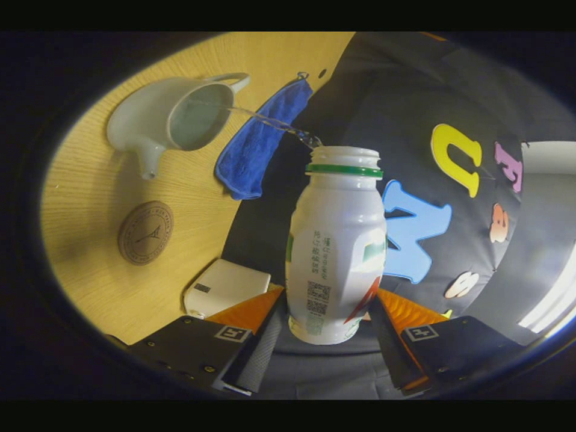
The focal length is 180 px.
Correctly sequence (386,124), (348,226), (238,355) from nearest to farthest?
1. (238,355)
2. (348,226)
3. (386,124)

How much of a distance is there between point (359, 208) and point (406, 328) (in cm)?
7.7

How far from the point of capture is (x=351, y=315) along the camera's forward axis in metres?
0.098

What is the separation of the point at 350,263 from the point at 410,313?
0.198ft

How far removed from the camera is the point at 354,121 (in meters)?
0.498

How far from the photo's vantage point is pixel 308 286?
0.320ft

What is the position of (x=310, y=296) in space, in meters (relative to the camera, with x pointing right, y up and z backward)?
(0.012, -0.055, -0.098)

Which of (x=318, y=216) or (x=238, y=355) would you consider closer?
(x=238, y=355)

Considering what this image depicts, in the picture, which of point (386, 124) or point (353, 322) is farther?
point (386, 124)

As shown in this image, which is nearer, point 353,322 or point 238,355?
point 238,355

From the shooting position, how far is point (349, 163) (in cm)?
8.4

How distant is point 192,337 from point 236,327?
0.026m

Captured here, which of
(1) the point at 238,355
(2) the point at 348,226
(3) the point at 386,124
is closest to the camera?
(1) the point at 238,355

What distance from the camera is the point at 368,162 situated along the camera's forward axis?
8.4 cm

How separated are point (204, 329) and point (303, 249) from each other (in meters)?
0.074

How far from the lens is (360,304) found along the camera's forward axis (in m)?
0.096

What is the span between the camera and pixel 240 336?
64 millimetres

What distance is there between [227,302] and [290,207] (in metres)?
0.329

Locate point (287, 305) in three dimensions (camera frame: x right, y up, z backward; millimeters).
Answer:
(-3, -83, -133)

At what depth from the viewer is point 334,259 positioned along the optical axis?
85 millimetres

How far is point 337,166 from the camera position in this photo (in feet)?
0.275

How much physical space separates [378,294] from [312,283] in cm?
5.9

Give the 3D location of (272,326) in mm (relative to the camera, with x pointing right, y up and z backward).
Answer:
(-13, -79, -95)
